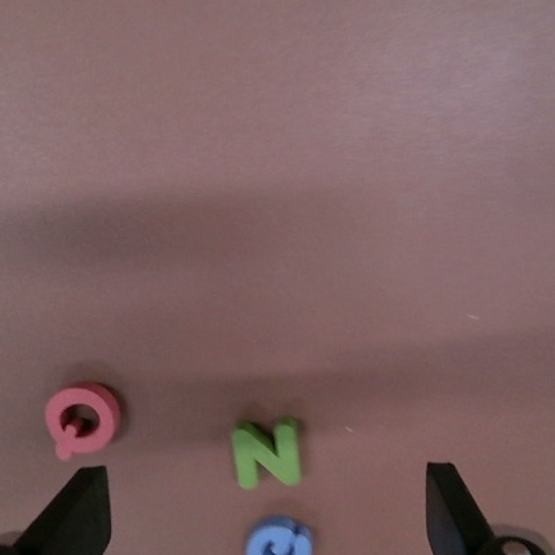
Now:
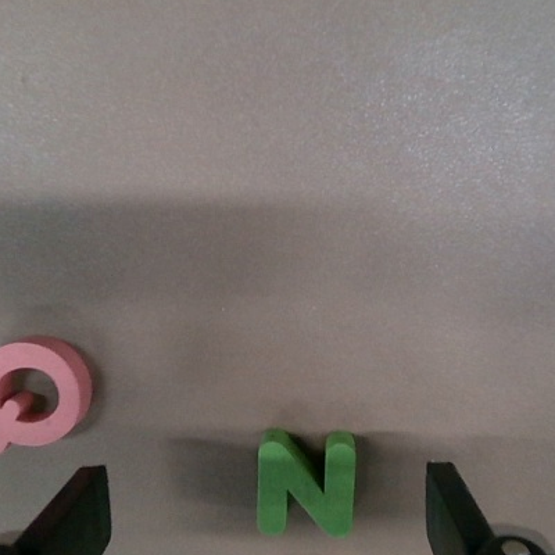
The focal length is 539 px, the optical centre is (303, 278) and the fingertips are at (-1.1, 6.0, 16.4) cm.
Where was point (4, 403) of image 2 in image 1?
[66, 427]
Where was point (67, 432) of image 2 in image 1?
[107, 441]
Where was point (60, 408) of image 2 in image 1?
[101, 427]
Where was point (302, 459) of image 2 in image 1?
[262, 438]
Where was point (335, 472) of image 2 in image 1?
[283, 444]
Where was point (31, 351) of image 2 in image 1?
[79, 393]
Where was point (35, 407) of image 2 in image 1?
[85, 426]
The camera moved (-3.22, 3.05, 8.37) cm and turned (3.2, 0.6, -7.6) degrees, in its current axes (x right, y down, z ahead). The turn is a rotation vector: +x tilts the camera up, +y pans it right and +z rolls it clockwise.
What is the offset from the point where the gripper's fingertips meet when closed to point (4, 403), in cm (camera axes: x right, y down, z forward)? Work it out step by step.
Same point in image 1: (66, 427)
Lens distortion: small
Corrected for the turn = (66, 427) rotated by (-3.2, -0.6, 7.6) degrees = (35, 427)
Disparity in x = 35 − 4 = 31 px
Pixels from centre = 35 − 303 = -268 px
Depth = (focal length × move right − pixels from centre × move ahead) ÷ disparity = (539 × (-3.22) − (-268) × 8.37) ÷ 31 = (-1735.58 − (-2243.16)) ÷ 31 = 507.58 ÷ 31 = 16.4 cm
Right of the camera = (x − centre x) × depth ÷ focal length = (4 − 303) × 16.4 ÷ 539 = -9.1 cm
Down from the camera = (y − centre y) × depth ÷ focal length = (403 − 278) × 16.4 ÷ 539 = 3.8 cm
From the fingertips = (right, down, depth) − fingertips = (-9.1, 3.8, 16.4) − (-1.1, 6.0, 16.4) = (-8.0, -2.2, 0.0) cm
Is that point where the fingertips would close? no
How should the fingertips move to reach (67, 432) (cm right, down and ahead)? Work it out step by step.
Same point in image 1: (107, 441)
Lens distortion: small
Corrected for the turn = (107, 441) rotated by (-3.2, -0.6, 7.6) degrees = (75, 447)
Disparity in y = 447 − 432 = 15 px
Pixels from centre = 447 − 278 = 169 px
Depth = (focal length × move down − pixels from centre × move ahead) ÷ disparity = (539 × 3.05 − 169 × 8.37) ÷ 15 = (1643.95 − 1414.53) ÷ 15 = 229.42 ÷ 15 = 15.3 cm
Right of the camera = (x − centre x) × depth ÷ focal length = (67 − 303) × 15.3 ÷ 539 = -6.7 cm
Down from the camera = (y − centre y) × depth ÷ focal length = (432 − 278) × 15.3 ÷ 539 = 4.4 cm
From the fingertips = (right, down, depth) − fingertips = (-6.7, 4.4, 15.3) − (-1.1, 6.0, 16.4) = (-5.6, -1.6, -1.1) cm
Is that point where the fingertips would close? no
